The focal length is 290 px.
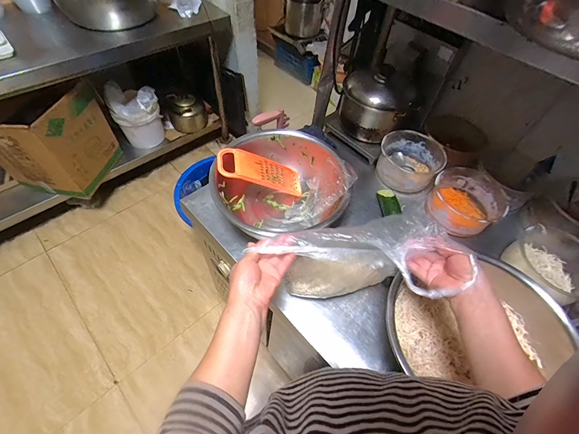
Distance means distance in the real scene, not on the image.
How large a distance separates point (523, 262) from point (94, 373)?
1.527 metres

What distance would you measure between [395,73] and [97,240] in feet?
5.298

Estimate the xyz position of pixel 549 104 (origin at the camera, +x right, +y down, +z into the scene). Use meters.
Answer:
(0.578, -0.250, 0.652)

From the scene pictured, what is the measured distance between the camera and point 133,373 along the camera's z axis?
1216 millimetres

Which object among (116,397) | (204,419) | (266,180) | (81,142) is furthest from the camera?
(81,142)

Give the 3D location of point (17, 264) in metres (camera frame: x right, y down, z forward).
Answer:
(-1.366, 0.240, 1.472)

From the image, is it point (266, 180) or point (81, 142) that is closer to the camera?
point (266, 180)

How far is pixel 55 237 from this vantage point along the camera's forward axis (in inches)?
61.75

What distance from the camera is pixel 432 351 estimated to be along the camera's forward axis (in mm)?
542

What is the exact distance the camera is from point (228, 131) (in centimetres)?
200.4

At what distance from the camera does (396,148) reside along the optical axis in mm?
911

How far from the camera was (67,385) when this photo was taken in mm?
1172

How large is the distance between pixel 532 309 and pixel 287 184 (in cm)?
60.3

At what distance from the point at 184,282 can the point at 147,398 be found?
19.69 inches

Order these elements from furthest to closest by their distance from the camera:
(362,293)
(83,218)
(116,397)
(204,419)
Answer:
(83,218) → (116,397) → (362,293) → (204,419)

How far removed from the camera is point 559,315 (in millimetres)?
548

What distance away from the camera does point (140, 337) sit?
1308 mm

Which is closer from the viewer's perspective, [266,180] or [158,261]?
[266,180]

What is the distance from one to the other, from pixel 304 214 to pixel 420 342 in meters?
0.387

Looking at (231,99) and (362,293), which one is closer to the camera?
(362,293)

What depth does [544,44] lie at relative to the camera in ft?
1.428

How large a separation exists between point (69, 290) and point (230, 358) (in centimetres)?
143.5

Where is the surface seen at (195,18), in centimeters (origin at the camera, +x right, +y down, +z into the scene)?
(-44.4, -93.7, 138.5)
